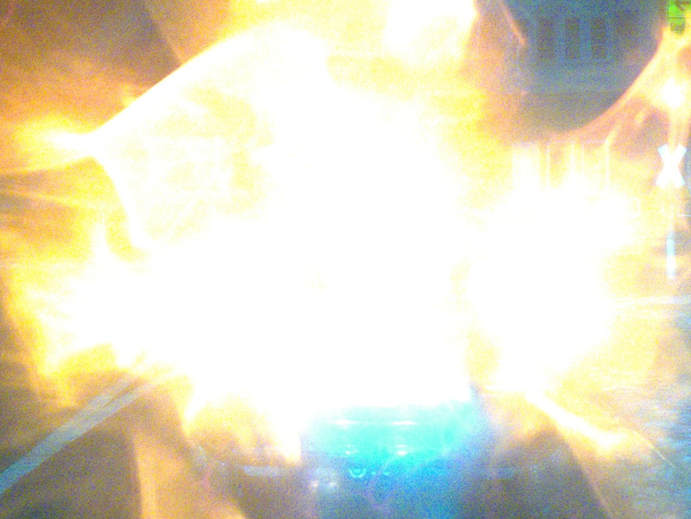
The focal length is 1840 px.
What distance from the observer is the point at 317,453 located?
7974 millimetres

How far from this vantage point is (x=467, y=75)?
53.6 metres

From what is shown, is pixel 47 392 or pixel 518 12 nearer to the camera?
pixel 47 392

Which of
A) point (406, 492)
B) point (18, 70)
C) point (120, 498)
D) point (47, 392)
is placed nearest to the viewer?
point (406, 492)

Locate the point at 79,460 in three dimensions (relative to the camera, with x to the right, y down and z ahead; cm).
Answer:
(-151, 113, 1049)

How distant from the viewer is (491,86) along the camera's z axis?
2098 inches

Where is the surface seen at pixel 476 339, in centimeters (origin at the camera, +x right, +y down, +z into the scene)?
(57, 35, 805)

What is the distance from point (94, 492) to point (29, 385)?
525cm

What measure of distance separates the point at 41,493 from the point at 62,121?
46022mm

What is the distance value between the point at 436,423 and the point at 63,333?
4776cm

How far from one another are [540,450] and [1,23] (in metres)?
67.3

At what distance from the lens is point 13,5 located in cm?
7392

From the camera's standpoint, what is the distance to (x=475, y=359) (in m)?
8.03

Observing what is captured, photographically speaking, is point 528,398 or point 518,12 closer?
point 528,398

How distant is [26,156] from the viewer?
55295mm

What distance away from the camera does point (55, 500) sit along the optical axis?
30.1 ft

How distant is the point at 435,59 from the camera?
5368cm

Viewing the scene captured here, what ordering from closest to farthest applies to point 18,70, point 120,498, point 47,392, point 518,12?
point 120,498 < point 47,392 < point 518,12 < point 18,70

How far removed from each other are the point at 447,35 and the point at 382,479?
4633cm

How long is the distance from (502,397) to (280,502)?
1.06 metres

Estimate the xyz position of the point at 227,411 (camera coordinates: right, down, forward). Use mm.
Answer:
(-516, 662, 8090)

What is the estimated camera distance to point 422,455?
798 cm

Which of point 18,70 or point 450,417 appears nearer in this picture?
point 450,417
